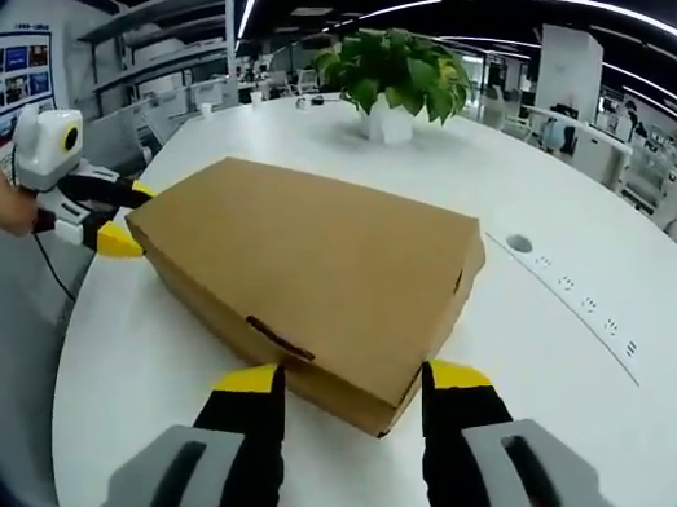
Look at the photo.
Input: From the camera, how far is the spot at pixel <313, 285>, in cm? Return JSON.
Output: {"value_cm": 13.5}
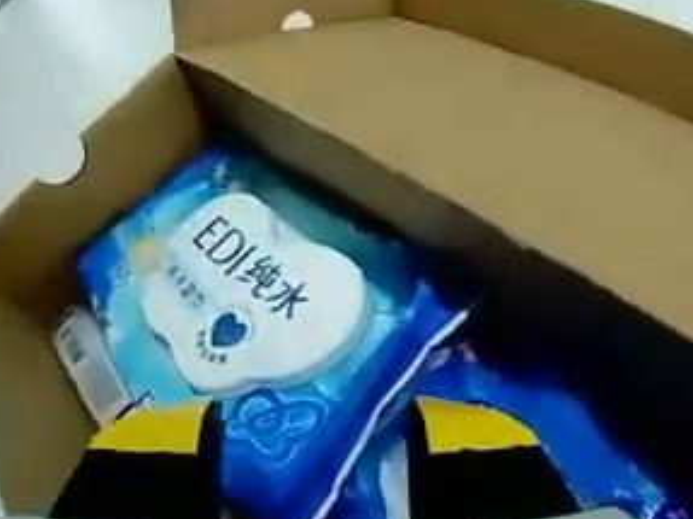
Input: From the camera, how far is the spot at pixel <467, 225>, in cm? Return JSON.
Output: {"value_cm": 12.3}
